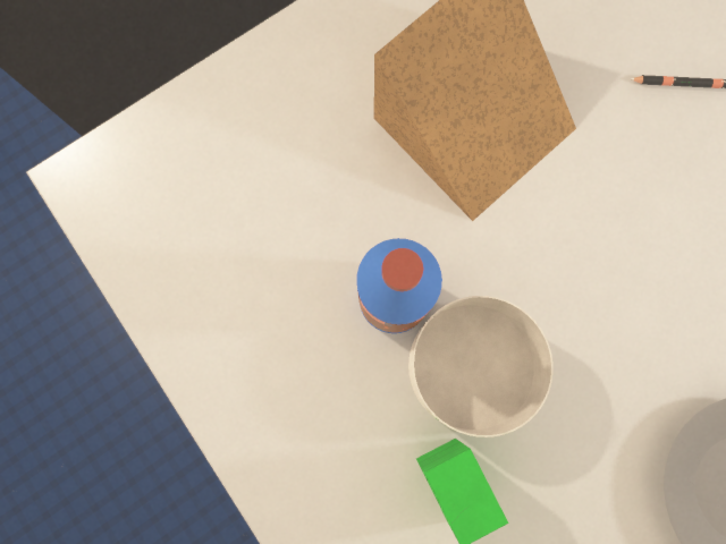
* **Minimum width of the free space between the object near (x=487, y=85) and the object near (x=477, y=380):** 8.5 cm
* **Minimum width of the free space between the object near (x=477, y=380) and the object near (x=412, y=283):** 0.4 cm
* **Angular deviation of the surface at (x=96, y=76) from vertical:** 0°
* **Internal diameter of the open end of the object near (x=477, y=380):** 11.9 cm
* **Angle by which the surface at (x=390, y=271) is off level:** 1°
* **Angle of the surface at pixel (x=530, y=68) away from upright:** 49°
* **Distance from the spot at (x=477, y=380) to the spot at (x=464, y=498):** 12.8 cm
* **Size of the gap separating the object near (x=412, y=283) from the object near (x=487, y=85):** 7.8 cm
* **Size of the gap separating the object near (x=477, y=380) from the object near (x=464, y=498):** 0.8 cm
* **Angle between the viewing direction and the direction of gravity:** 10°
